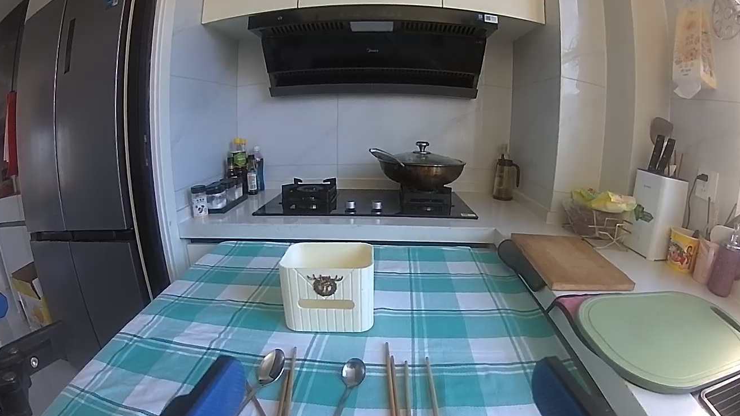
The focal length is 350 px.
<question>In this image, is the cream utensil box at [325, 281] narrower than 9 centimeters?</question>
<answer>No</answer>
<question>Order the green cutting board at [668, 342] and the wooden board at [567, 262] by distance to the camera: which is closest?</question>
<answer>green cutting board</answer>
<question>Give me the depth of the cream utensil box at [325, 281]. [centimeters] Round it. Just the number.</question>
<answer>56</answer>
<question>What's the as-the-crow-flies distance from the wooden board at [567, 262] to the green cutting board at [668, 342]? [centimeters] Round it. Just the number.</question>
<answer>33</answer>
